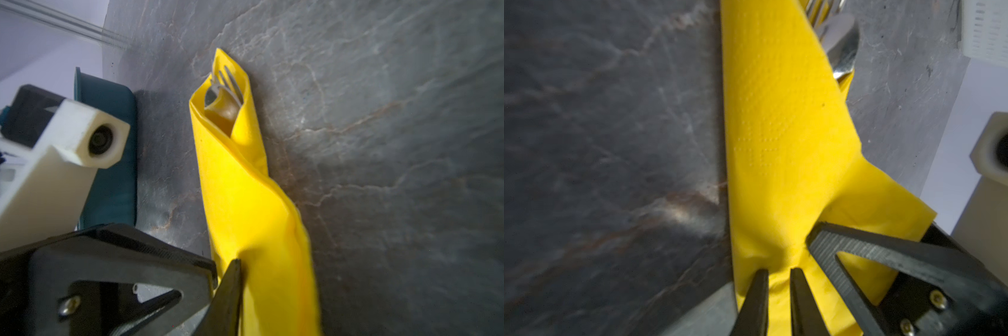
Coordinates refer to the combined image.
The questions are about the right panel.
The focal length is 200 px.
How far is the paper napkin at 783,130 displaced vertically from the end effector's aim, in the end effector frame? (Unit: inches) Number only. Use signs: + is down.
-2.6
